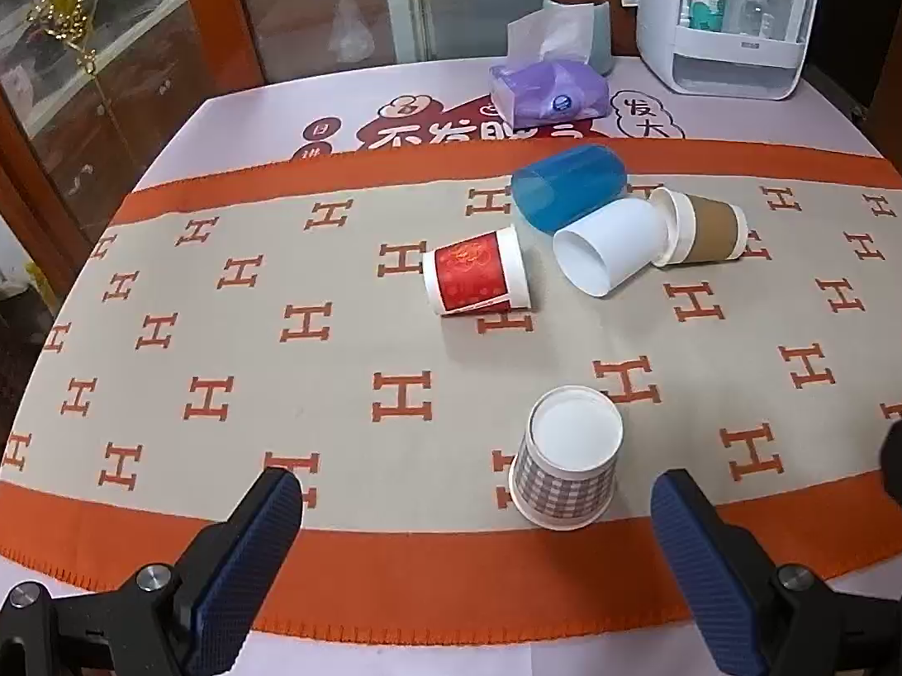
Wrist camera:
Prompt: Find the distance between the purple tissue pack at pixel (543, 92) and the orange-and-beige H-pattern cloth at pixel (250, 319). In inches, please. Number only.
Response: 17.8

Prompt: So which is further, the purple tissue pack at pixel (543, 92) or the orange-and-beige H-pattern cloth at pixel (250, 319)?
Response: purple tissue pack

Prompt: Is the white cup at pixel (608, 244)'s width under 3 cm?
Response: No

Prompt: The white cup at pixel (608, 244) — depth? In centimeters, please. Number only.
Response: 41.7

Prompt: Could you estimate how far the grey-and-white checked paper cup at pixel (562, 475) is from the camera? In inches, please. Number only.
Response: 10.8

